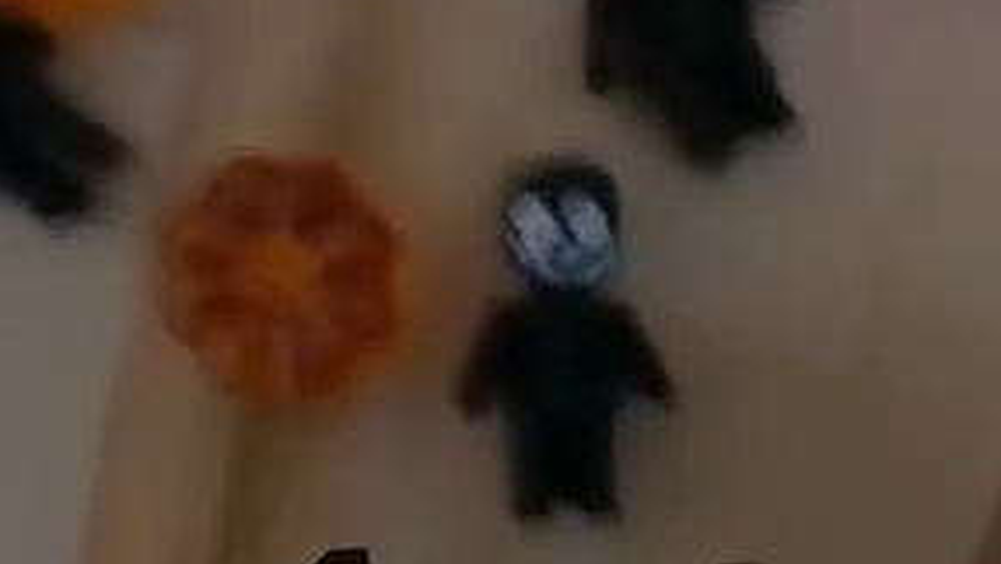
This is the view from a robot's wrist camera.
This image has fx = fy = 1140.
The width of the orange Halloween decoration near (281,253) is 0.9 inches.
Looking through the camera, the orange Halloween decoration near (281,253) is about 4.2 inches away.
